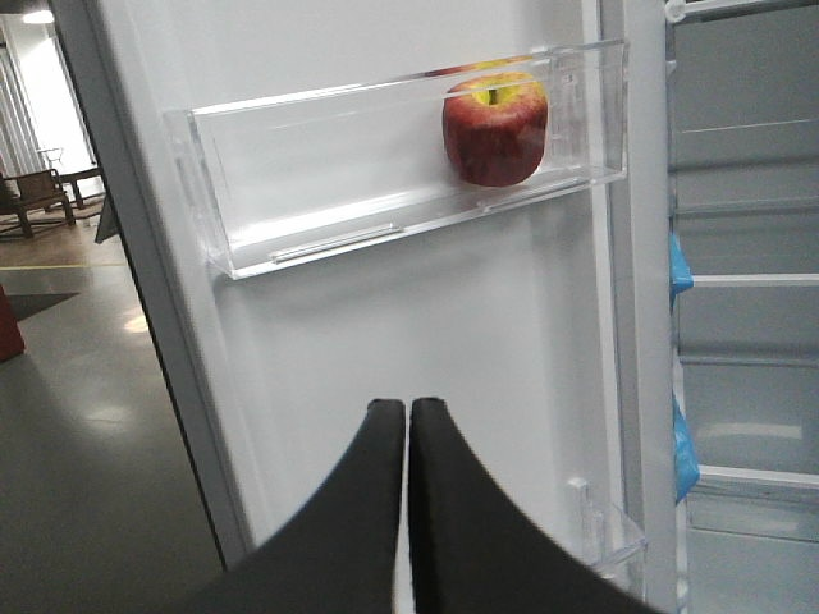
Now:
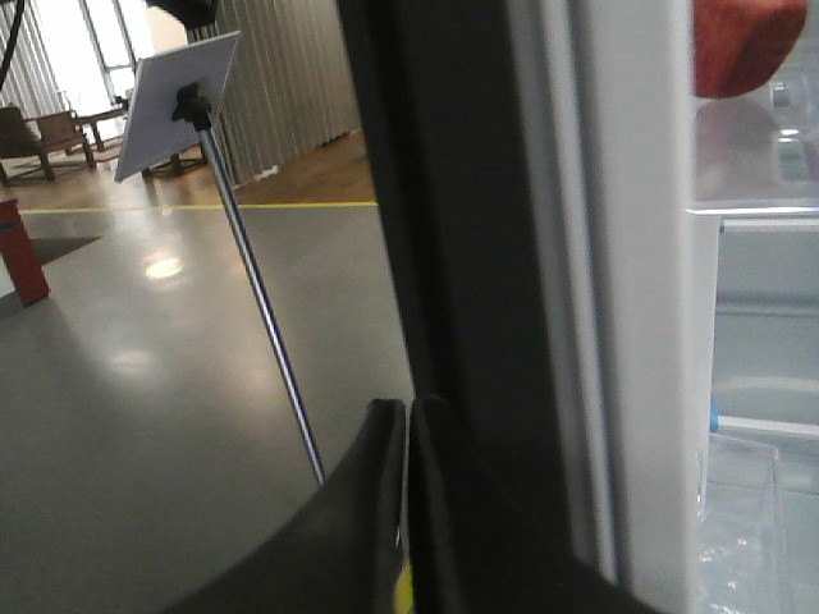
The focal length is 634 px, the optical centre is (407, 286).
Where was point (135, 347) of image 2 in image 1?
[112, 403]
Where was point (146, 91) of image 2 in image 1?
hidden
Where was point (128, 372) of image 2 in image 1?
[105, 427]
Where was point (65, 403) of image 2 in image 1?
[39, 463]
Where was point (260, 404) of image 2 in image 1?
hidden
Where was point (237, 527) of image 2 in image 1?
hidden
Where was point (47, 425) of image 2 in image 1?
[20, 486]
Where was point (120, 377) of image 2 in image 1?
[97, 435]
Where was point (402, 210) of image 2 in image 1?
moved
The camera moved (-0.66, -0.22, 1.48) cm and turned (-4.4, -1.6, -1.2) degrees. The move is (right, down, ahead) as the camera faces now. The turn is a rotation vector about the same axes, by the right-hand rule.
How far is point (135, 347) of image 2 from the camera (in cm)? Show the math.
Same point in image 1: (112, 403)
Lens distortion: small
Without the rotation = (112, 403) rotated by (4.4, 1.6, 1.2) degrees = (134, 346)
Shift in x = 134 − 135 = -1 px, too small to triangulate
Depth by eye ≈ 283.8 cm
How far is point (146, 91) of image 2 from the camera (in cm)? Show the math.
Same point in image 1: hidden, so can't triangulate
Depth by eye ≈ 95.0 cm
